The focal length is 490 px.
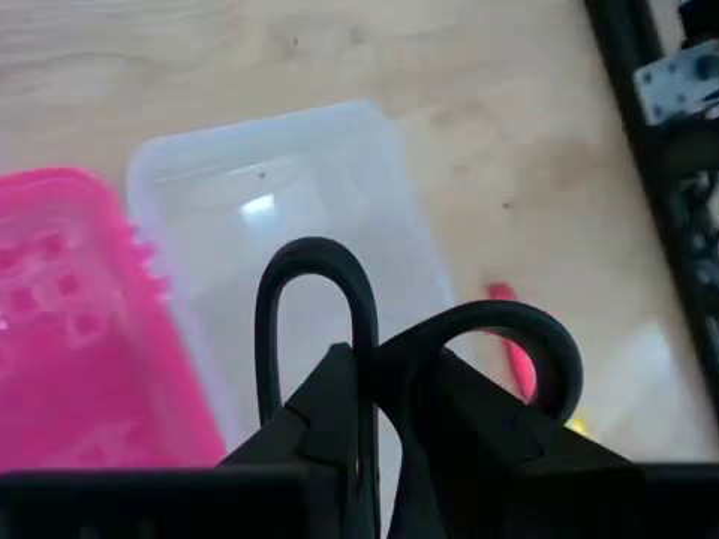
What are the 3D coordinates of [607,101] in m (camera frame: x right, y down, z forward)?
(0.218, -0.148, 0.436)

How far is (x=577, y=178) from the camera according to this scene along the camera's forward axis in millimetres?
398

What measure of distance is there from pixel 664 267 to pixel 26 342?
50.1 cm

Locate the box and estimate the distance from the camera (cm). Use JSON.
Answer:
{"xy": [306, 225], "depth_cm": 25.0}

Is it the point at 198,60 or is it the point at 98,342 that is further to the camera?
the point at 198,60

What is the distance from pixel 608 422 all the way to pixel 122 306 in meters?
0.365

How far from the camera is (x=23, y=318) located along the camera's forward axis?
0.176m

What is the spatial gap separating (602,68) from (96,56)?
41.1 cm

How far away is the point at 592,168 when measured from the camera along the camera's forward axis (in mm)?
412

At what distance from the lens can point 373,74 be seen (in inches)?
11.44

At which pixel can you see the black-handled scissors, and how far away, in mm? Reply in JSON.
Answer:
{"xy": [412, 348], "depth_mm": 95}

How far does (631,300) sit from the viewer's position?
1.388 ft

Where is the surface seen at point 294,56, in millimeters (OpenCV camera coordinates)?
(-35, -115, 261)

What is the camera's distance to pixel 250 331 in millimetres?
226

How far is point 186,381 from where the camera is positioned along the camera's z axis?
0.207 metres

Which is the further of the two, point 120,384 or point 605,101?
point 605,101

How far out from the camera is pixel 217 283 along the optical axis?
22.0 cm

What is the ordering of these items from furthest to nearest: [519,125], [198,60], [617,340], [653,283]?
[653,283]
[617,340]
[519,125]
[198,60]

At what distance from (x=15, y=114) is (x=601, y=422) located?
0.419m
